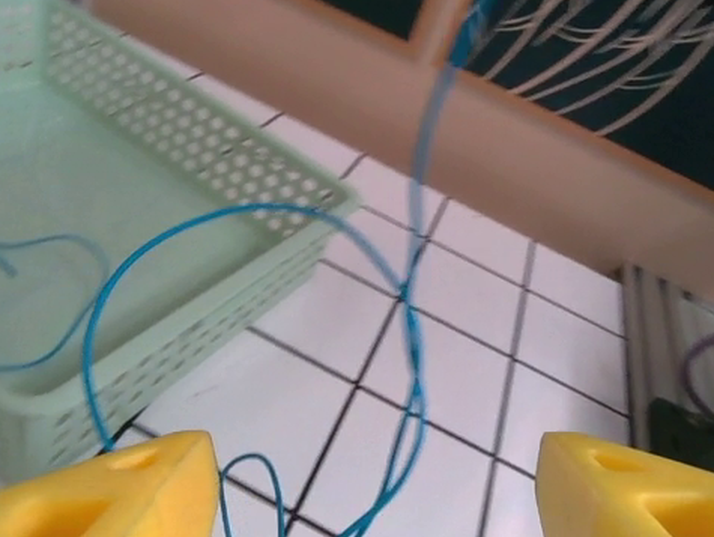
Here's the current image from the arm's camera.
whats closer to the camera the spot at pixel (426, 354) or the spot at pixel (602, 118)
spot at pixel (426, 354)
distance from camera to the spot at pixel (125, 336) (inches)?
14.1
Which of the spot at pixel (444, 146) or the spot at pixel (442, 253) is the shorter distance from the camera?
spot at pixel (442, 253)
